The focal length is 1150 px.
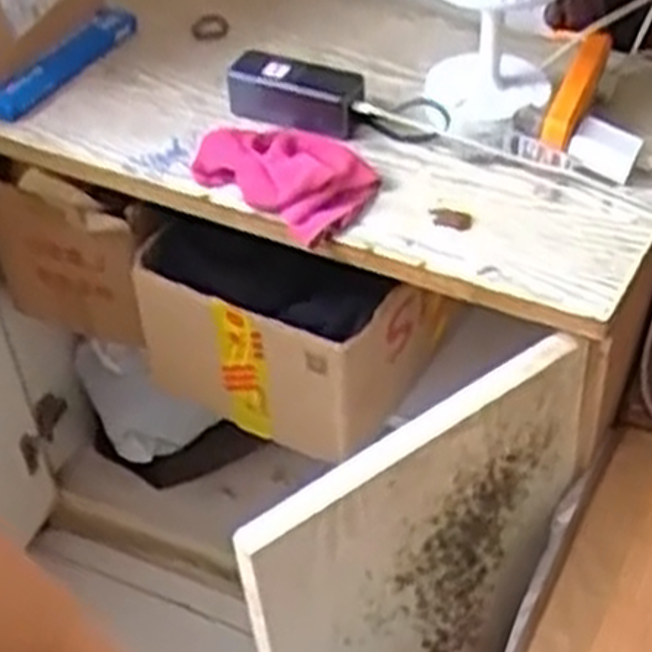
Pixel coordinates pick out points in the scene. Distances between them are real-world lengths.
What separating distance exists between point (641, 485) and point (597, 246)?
236 mm

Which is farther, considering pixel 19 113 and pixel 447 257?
pixel 19 113

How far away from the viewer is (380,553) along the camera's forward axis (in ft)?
3.100

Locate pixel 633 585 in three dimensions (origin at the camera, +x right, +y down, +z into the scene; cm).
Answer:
(27.8, 23.5, 101.0)

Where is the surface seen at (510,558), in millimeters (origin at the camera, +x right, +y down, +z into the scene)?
(179, 226, 1098)

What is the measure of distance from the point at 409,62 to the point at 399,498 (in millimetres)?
512

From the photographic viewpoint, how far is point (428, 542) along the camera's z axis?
992mm

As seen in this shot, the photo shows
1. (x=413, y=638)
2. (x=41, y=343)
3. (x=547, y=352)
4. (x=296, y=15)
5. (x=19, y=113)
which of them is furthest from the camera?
(x=41, y=343)

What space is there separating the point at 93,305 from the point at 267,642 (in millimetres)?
549

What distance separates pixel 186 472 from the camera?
5.144 ft

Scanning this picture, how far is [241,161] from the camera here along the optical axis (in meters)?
1.076

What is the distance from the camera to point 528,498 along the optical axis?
3.463 feet

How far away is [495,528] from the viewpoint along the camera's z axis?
3.443 ft

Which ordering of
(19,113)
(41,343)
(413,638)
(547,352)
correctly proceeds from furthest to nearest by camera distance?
(41,343), (19,113), (413,638), (547,352)

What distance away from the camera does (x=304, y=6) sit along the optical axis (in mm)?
1354

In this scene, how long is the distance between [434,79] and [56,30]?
401 millimetres

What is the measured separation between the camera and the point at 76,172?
3.703 ft

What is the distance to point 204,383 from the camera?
1247 millimetres

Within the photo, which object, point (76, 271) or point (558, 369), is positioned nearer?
point (558, 369)

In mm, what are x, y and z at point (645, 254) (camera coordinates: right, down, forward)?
(285, -65, 1012)

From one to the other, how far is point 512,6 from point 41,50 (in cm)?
49.0

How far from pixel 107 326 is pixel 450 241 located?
48.2 cm

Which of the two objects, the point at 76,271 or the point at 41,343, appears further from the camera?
the point at 41,343
